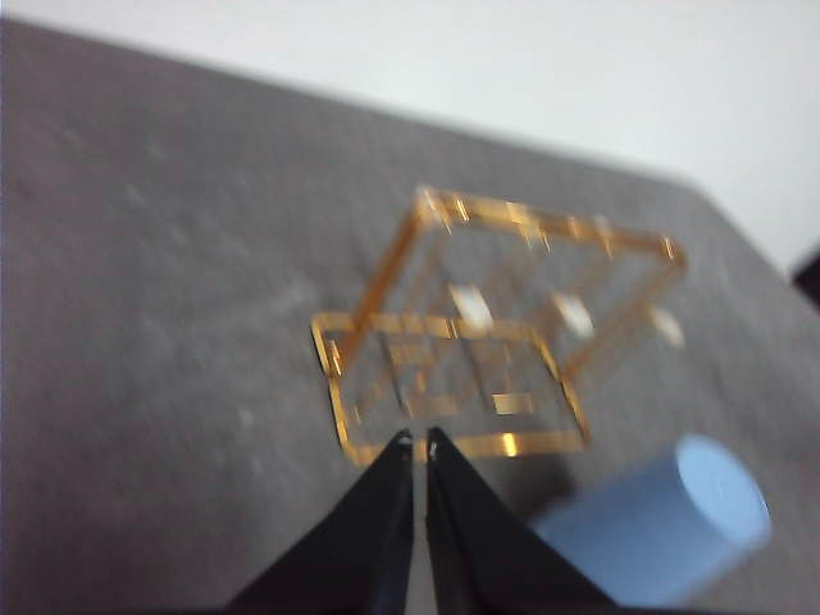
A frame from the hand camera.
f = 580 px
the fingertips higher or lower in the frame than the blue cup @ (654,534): higher
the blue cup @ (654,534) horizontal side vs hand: right
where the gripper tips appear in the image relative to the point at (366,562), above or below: above
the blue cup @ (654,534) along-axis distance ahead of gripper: 13 centimeters
